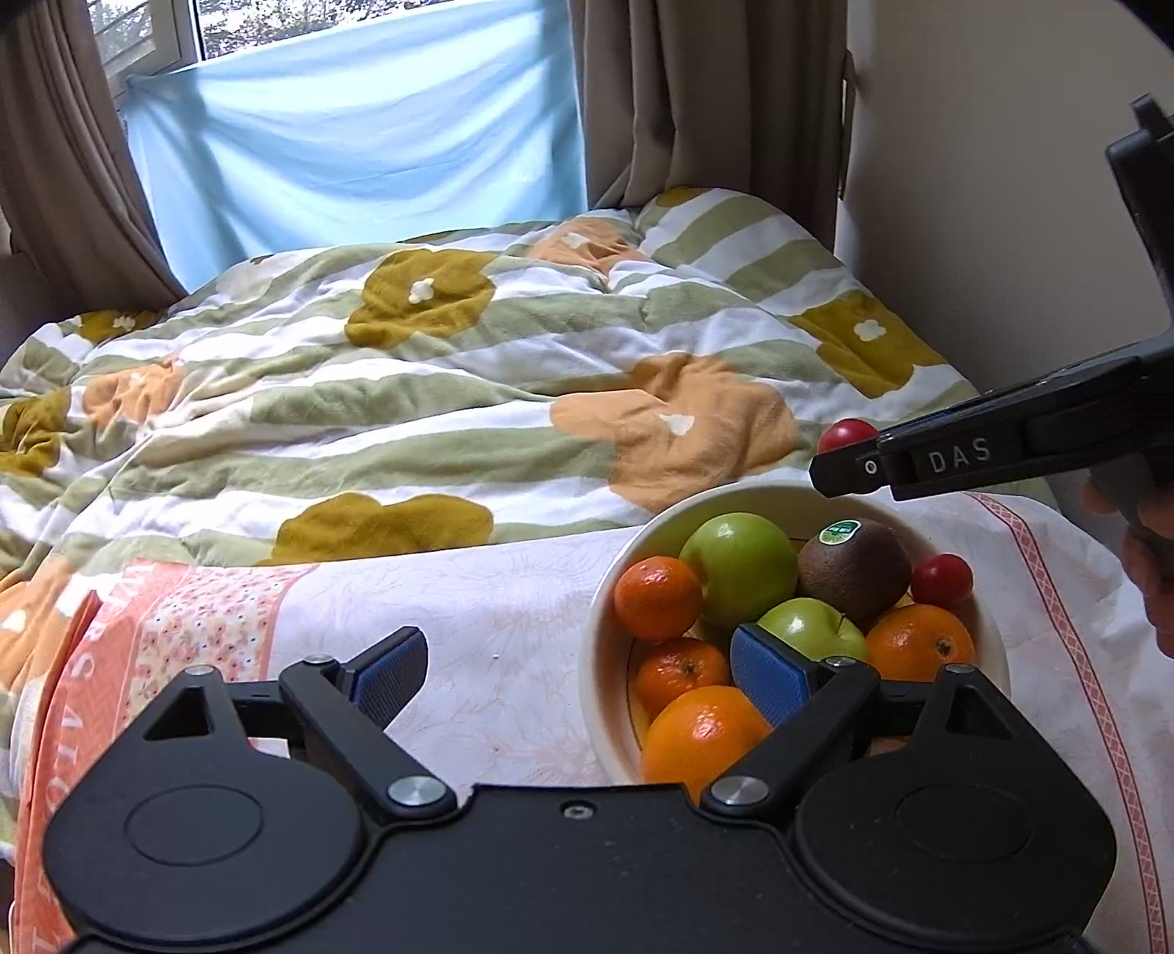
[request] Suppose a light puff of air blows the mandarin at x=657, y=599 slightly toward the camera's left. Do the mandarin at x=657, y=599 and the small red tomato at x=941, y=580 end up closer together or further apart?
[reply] further apart
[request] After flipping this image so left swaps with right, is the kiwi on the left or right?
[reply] left
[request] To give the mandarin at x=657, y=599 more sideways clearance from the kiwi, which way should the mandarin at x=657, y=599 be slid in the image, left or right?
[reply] left
